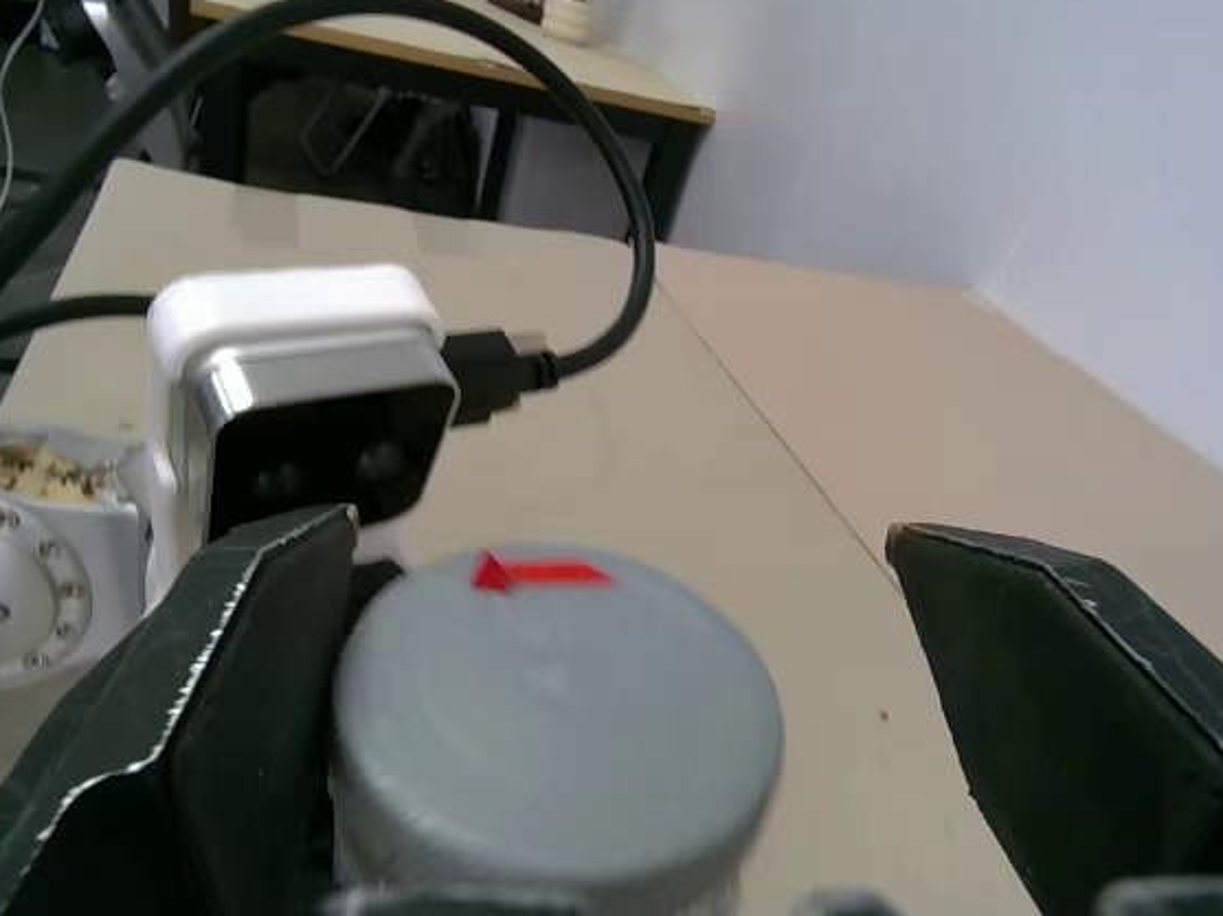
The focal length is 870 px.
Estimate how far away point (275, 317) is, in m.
0.131
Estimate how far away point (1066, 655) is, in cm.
7.1
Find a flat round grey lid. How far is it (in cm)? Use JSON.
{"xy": [556, 690], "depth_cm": 8.4}
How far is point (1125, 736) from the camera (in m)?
0.064
